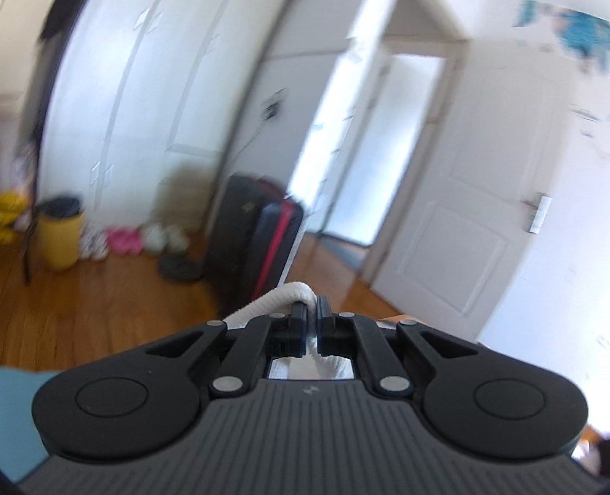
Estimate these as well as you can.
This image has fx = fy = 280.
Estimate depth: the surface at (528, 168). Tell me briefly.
Estimated at 4.1 feet.
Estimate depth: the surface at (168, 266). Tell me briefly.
Estimated at 4.0 feet.
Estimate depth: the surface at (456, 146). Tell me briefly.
Estimated at 5.2 feet.
